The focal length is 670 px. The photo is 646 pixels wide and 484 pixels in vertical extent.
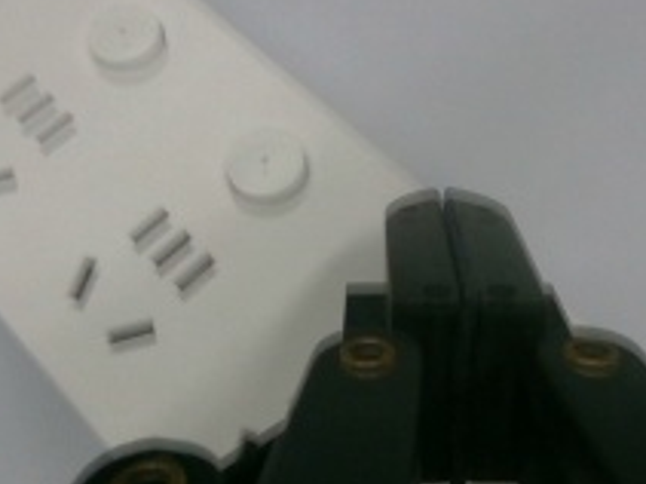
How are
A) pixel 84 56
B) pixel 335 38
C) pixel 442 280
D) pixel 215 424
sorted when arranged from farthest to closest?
pixel 335 38 > pixel 84 56 > pixel 215 424 > pixel 442 280

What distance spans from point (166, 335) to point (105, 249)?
0.02 meters

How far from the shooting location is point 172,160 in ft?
0.42

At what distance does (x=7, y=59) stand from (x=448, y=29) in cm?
10.1

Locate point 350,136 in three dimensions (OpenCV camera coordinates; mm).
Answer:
(5, -20, 125)

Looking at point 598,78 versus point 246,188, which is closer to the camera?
point 246,188

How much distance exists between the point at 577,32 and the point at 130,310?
127mm

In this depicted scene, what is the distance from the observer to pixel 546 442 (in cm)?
7.2

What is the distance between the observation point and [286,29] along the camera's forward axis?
0.18 meters

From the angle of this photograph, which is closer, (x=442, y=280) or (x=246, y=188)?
(x=442, y=280)

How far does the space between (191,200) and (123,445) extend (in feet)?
0.14

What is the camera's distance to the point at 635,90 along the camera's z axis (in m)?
0.16

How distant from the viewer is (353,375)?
0.239 feet

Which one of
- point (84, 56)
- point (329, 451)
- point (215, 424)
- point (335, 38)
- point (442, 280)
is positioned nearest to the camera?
point (329, 451)

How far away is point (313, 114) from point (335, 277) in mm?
33

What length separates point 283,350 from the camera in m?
0.11

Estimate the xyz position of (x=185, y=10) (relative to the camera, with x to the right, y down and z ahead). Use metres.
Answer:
(-0.028, -0.047, 0.143)

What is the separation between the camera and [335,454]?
61 millimetres

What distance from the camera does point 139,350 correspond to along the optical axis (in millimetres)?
113

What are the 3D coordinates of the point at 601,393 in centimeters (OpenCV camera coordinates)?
(3.0, 1.6, 6.8)

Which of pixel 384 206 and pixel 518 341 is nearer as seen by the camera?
pixel 518 341

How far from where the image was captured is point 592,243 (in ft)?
0.47
